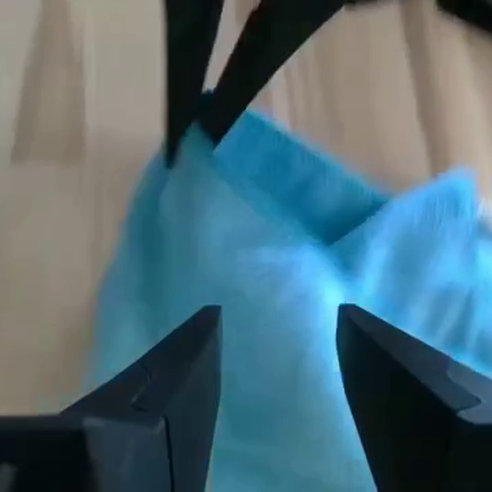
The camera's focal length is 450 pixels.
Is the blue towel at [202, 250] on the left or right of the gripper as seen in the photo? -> Left.
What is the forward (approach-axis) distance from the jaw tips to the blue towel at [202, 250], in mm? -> About 89 millimetres.
